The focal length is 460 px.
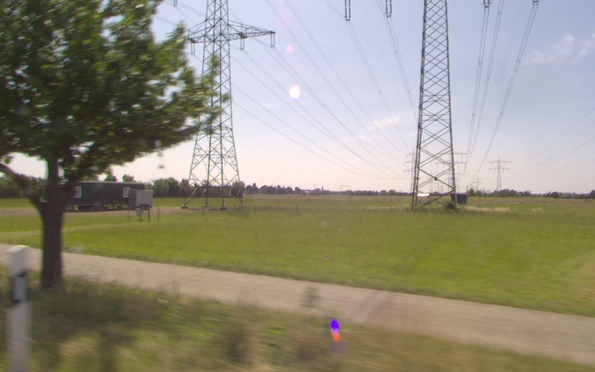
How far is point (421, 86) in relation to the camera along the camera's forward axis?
5391cm

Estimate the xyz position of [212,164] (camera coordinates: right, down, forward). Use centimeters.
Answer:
(-1227, -299, 6728)

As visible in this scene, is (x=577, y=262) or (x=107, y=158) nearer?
(x=107, y=158)

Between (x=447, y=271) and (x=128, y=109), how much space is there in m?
10.1

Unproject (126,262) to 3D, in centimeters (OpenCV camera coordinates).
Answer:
(-561, 241, 1531)

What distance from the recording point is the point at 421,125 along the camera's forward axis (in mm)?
53638

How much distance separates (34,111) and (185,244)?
13246 mm

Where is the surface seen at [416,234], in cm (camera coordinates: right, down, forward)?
(641, 252, 2472)

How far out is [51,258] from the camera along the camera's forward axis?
8596 millimetres

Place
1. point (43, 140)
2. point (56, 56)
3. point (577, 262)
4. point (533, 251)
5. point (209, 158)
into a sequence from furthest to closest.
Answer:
point (209, 158) → point (533, 251) → point (577, 262) → point (56, 56) → point (43, 140)

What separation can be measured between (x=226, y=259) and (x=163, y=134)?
27.0ft

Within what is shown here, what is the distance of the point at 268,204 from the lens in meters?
60.4

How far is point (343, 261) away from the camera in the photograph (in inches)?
600

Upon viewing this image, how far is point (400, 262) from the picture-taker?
49.7 feet

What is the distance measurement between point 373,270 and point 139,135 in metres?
8.11

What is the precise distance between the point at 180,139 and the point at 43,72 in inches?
93.4

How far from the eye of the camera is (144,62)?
26.3ft

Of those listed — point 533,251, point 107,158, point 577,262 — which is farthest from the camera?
point 533,251

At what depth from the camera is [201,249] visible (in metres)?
18.3

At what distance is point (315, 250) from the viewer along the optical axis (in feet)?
59.2

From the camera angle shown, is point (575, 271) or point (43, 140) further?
point (575, 271)

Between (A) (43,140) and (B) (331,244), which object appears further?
(B) (331,244)

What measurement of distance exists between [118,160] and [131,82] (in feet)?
7.37
